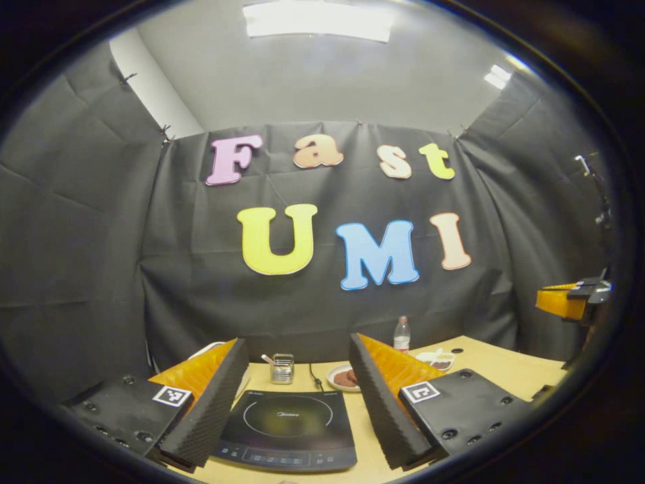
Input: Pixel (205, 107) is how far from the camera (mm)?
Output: 1991
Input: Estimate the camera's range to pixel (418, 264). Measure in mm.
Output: 959
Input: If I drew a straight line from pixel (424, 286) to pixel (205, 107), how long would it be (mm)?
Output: 3205
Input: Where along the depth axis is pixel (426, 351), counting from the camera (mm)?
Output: 771
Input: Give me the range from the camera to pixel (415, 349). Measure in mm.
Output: 829
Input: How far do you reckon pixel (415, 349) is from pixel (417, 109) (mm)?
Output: 2939
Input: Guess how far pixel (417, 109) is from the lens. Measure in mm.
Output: 2105
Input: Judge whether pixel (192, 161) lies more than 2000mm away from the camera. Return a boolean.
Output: false
